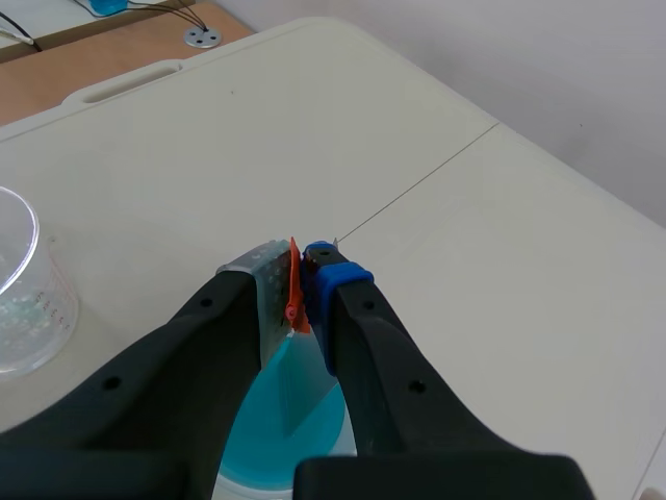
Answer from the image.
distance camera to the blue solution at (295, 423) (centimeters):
22.9
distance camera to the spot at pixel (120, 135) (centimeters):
35.6
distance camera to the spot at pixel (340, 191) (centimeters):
35.5
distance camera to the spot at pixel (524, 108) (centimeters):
55.4
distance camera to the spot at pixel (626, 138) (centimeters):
48.5
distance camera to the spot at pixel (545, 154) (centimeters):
41.9
